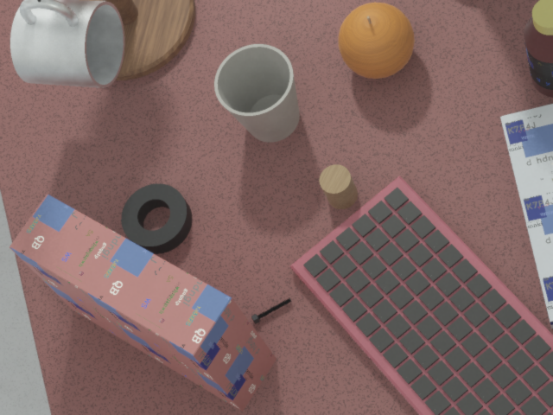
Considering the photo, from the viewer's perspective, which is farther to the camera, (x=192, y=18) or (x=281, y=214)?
(x=192, y=18)

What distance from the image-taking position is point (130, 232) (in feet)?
4.667

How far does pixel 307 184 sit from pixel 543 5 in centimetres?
27.5

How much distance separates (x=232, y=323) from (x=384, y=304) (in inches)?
6.36

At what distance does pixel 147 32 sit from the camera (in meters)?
1.515

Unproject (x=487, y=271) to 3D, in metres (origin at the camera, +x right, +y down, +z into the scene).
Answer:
(0.184, 0.056, 1.331)

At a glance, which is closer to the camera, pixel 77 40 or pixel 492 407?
pixel 492 407

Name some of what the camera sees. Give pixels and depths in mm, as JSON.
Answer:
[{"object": "cylinder", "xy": [339, 187], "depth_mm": 1372}, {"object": "bolt", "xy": [257, 317], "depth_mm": 1372}]

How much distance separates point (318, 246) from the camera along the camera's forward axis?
137.8cm

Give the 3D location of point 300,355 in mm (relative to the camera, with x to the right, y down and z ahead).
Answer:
(21, 132, 1355)

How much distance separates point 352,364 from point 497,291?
0.464 ft

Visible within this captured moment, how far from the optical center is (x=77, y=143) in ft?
4.913

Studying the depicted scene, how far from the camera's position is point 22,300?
2.225 meters

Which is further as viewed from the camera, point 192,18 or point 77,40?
point 192,18

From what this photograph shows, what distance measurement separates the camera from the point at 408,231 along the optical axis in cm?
136.0

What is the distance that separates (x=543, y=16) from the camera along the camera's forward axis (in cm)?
130.9

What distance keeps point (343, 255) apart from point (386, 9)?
0.765 feet

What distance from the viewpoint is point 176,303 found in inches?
48.31
